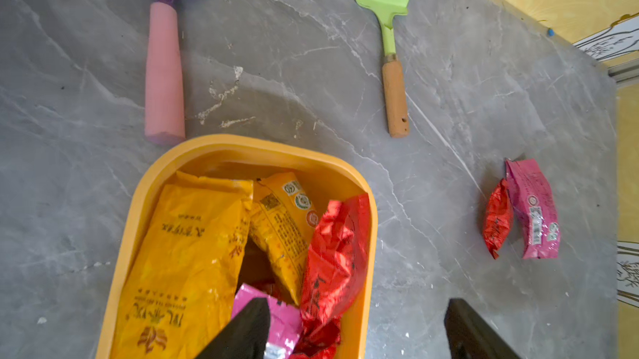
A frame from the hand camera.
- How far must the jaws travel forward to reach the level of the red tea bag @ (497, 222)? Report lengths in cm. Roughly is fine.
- Roughly 19 centimetres ahead of the tips.
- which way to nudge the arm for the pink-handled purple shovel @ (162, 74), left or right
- Easy: left.
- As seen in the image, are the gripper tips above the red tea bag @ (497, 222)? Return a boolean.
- False.
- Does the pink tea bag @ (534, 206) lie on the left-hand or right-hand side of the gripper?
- Going by the photo, right.
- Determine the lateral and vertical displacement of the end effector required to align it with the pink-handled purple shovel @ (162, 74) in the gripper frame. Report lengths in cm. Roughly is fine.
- It's 15 centimetres to the left and 7 centimetres up in the gripper's frame.
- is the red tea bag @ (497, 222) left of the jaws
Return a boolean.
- False
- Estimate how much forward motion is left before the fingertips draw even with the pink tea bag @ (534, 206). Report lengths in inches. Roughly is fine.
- 9 inches in the pointing direction.
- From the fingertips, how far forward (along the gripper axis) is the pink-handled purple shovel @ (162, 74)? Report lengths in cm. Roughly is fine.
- Approx. 14 centimetres.
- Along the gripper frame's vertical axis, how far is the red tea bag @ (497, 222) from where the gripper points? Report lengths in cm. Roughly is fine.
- The up/down move of the end effector in its own frame that lines it up with the red tea bag @ (497, 222) is 11 centimetres down.
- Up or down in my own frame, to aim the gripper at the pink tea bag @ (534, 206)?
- In the tool frame, the vertical direction toward the pink tea bag @ (534, 206) is down.
